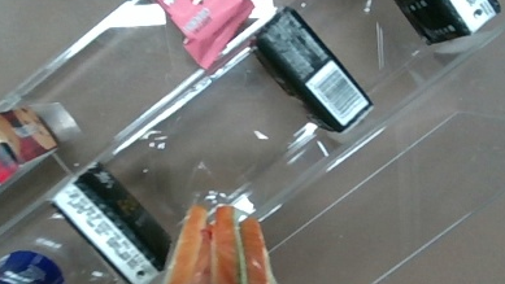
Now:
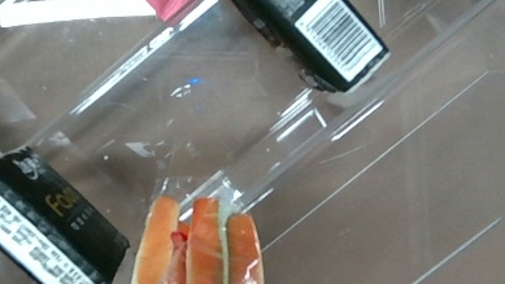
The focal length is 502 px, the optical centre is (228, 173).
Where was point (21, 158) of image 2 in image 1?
[98, 172]
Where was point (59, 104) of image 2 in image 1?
[112, 126]
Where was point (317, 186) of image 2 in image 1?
[317, 199]
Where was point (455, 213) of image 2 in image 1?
[428, 225]
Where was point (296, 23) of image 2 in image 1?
[307, 83]
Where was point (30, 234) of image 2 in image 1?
[108, 227]
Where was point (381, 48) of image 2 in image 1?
[367, 103]
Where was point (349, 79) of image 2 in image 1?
[343, 124]
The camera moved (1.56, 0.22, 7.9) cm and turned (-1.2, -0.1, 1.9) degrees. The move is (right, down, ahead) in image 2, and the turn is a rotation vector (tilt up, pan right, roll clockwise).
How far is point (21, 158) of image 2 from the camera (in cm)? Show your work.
Same point in image 1: (98, 172)
Lens distortion: small
Without the rotation = (98, 172) rotated by (1.2, 0.1, -1.9) degrees = (99, 166)
Disparity in x = 99 - 21 = 78 px
Pixels from centre = 99 - 228 = -129 px
Depth = (focal length * move right - pixels from centre * move ahead) / disparity = (502 * 1.56 - (-129) * 7.9) / 78 = (783.12 - (-1019.1)) / 78 = 1802.22 / 78 = 23.1 cm
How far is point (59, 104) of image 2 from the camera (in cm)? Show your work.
Same point in image 1: (112, 126)
Lens distortion: small
Without the rotation = (112, 126) rotated by (1.2, 0.1, -1.9) degrees = (111, 119)
Disparity in x = 111 - 59 = 52 px
Pixels from centre = 111 - 228 = -117 px
Depth = (focal length * move right - pixels from centre * move ahead) / disparity = (502 * 1.56 - (-117) * 7.9) / 52 = (783.12 - (-924.3)) / 52 = 1707.42 / 52 = 32.8 cm
